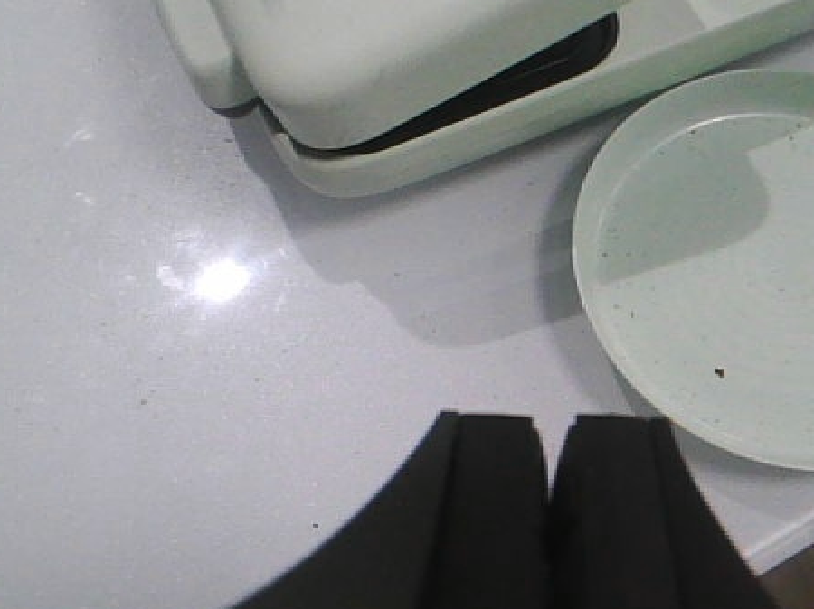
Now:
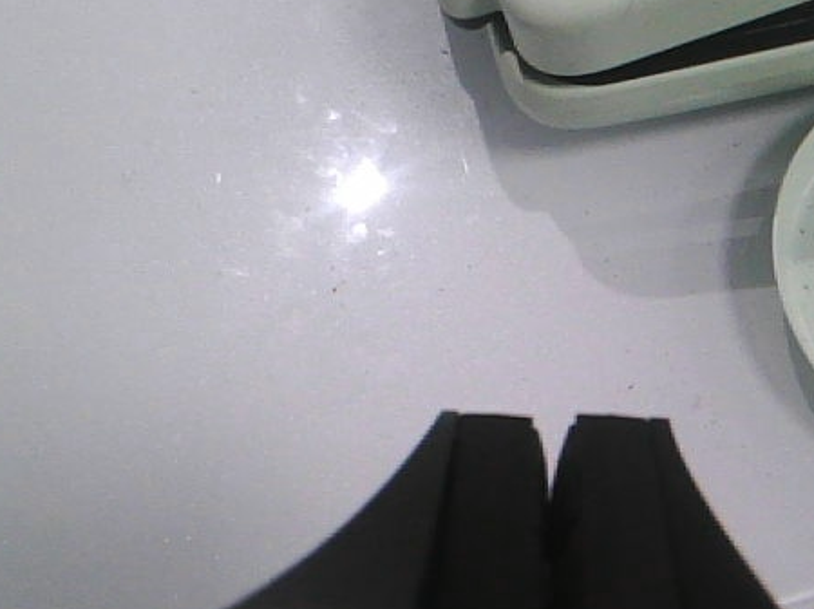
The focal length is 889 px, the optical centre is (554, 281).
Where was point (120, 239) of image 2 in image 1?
out of view
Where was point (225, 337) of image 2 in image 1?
[33, 474]
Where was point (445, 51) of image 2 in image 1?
[230, 139]
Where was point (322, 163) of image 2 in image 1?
[114, 275]
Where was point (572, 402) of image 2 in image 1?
hidden
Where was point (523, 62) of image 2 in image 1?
[295, 141]
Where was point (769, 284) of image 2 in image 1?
[581, 311]
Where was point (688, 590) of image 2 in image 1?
on the gripper
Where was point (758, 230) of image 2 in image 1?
[568, 262]
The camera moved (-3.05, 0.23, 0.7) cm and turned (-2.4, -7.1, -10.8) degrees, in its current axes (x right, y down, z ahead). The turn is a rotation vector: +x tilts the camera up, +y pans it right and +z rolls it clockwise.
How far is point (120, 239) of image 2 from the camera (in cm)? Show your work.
Match in image 1: out of view, so can't triangulate
Estimated depth: about 37.7 cm
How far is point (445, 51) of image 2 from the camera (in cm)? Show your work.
Match in image 1: (230, 139)
Lens distortion: small
Without the rotation = (230, 139) rotated by (2.4, 7.1, 10.8) degrees = (382, 60)
Disparity in x = 382 - 445 = -63 px
Pixels from centre = 382 - 554 = -172 px
Depth = (focal length * move right - pixels from centre * move ahead) / disparity = (889 * (-3.05) - (-172) * 0.7) / (-63) = (-2711.45 - (-120.4)) / (-63) = -2591.05 / (-63) = 41.1 cm
